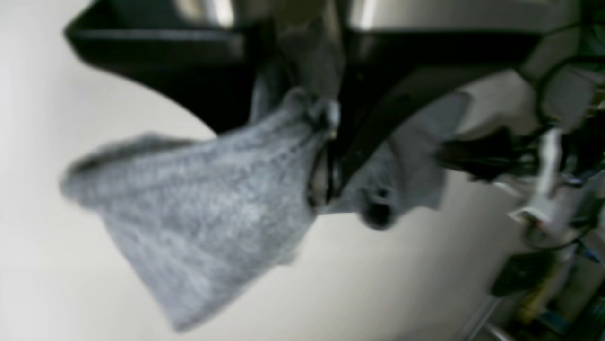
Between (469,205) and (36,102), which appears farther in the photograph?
(469,205)

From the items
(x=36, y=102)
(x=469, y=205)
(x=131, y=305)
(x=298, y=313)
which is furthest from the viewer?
(x=469, y=205)

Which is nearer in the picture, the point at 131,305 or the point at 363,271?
the point at 131,305

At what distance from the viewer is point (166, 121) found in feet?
0.62

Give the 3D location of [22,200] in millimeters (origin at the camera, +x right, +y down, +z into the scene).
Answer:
(-182, 19, 162)

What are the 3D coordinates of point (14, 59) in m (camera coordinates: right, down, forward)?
(-0.165, -0.064, 0.139)

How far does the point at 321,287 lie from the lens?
347 millimetres

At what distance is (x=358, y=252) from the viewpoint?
36.0 cm

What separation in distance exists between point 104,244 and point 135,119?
0.10 metres

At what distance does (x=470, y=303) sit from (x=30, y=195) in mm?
817

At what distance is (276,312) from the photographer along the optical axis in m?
0.32

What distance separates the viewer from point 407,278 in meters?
0.45

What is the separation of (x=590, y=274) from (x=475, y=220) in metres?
0.64

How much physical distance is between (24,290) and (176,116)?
16.5 centimetres

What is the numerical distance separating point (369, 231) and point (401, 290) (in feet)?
0.59

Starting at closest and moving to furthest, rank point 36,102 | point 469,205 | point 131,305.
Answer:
point 36,102
point 131,305
point 469,205

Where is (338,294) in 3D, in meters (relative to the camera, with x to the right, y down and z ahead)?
(0.053, 0.179, 0.370)

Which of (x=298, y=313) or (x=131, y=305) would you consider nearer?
(x=131, y=305)

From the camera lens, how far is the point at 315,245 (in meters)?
0.31

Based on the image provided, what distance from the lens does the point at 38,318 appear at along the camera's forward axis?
18.5 centimetres

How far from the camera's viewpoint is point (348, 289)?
378mm

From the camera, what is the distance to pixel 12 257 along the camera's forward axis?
16.7 cm

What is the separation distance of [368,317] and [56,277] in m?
0.41
